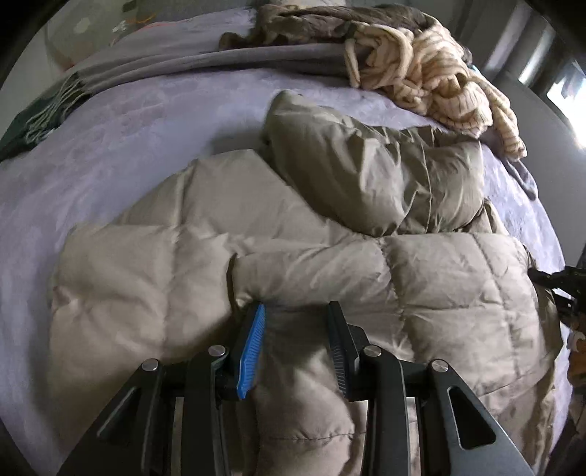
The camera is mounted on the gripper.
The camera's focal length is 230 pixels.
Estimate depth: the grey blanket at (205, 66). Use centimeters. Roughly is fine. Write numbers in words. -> Twenty-nine centimetres
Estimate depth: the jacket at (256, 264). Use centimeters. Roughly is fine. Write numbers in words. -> Twelve centimetres
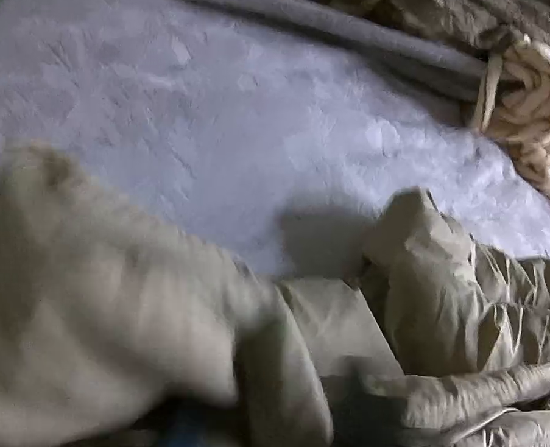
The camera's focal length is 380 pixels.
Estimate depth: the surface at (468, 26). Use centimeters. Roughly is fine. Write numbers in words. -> Thirty-two centimetres
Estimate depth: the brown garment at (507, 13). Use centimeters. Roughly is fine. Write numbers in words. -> Thirty-two centimetres
